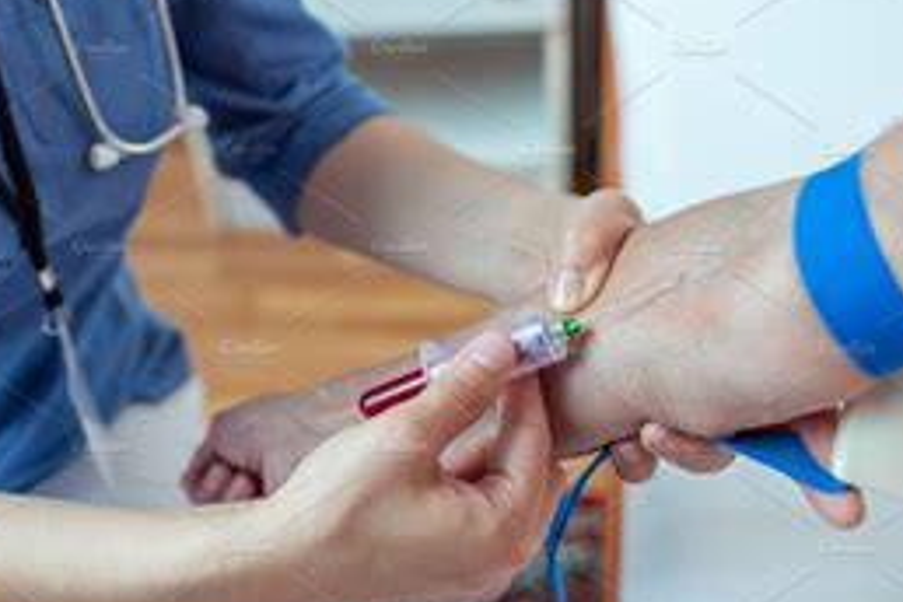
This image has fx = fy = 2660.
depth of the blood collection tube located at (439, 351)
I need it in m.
1.165 metres
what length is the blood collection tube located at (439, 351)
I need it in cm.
10.0 centimetres
